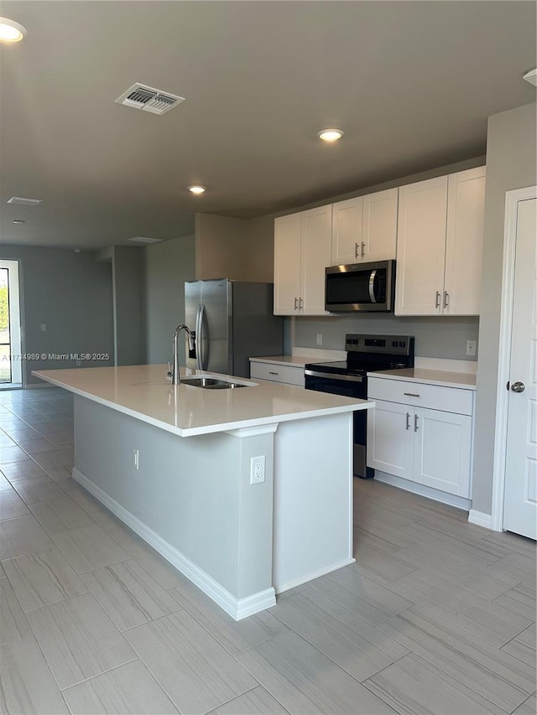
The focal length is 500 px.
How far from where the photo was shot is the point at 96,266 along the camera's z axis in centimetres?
945

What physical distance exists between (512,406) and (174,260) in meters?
6.04

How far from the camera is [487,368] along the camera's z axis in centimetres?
303

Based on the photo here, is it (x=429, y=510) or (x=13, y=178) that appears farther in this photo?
(x=13, y=178)

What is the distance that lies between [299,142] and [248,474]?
2338 millimetres

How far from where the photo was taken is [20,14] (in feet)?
6.48

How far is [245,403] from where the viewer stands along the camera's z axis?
2434 mm

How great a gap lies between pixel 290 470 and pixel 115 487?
1487 mm

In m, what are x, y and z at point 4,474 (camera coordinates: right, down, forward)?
(-2.13, 0.95, 4.01)

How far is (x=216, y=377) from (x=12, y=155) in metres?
2.23

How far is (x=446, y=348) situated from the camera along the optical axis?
392 centimetres

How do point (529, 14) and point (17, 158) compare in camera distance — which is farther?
point (17, 158)

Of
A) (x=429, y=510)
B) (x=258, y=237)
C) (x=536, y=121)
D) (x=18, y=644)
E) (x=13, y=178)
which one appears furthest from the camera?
(x=258, y=237)

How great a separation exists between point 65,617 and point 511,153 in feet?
10.9

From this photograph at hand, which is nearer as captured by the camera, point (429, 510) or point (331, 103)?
point (331, 103)

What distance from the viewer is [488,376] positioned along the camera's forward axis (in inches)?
119

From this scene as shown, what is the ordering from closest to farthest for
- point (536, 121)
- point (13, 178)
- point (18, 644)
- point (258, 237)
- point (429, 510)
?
1. point (18, 644)
2. point (536, 121)
3. point (429, 510)
4. point (13, 178)
5. point (258, 237)

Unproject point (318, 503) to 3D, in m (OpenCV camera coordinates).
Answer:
(0.25, 0.72, 2.46)

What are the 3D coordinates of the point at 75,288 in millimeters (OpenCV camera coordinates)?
(-3601, -1287, 9273)

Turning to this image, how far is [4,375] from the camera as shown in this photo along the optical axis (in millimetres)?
8797

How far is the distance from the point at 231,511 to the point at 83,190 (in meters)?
3.80

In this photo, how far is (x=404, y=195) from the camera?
379 centimetres

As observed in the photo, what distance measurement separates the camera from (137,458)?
9.85 ft
